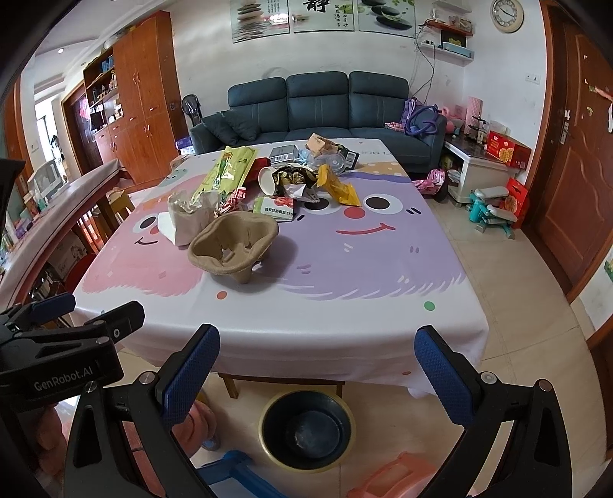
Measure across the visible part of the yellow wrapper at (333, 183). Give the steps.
Actual size ≈ 8.8 cm
Edges: (318, 171), (359, 206)
Size in pixels = √((359 − 318)² + (206 − 171)²) = 54 px
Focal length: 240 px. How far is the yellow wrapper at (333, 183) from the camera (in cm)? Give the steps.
Distance from the camera = focal length × actual size ÷ size in pixels = 240 × 8.8 ÷ 54 = 39.1 cm
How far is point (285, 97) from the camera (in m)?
1.802
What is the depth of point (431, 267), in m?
0.271
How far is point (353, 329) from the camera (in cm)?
22.2
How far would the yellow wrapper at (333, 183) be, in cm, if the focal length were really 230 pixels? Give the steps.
Distance from the camera = focal length × actual size ÷ size in pixels = 230 × 8.8 ÷ 54 = 37.5 cm
